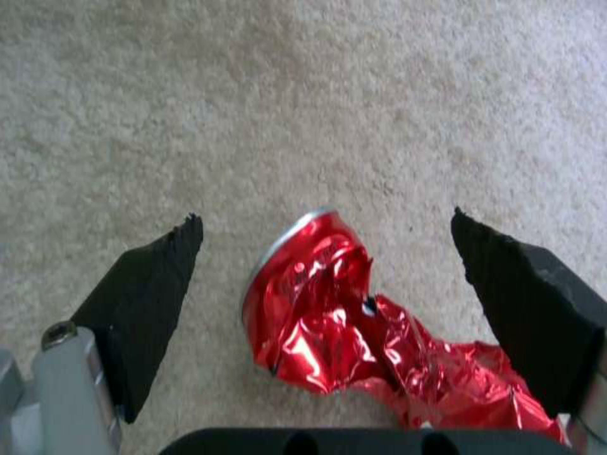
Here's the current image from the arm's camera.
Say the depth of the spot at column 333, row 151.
Approximately 19.8 cm
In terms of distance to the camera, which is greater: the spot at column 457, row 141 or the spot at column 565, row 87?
The spot at column 565, row 87
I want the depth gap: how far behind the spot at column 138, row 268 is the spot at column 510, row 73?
Approximately 22.5 cm
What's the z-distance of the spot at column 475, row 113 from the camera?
Approximately 26.5 cm
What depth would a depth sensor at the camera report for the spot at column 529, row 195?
Approximately 24.9 cm
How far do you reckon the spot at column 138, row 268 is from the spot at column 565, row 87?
Approximately 42.7 cm
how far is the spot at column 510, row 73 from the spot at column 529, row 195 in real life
Approximately 11.4 cm
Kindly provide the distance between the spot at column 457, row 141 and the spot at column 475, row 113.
Approximately 4.0 cm
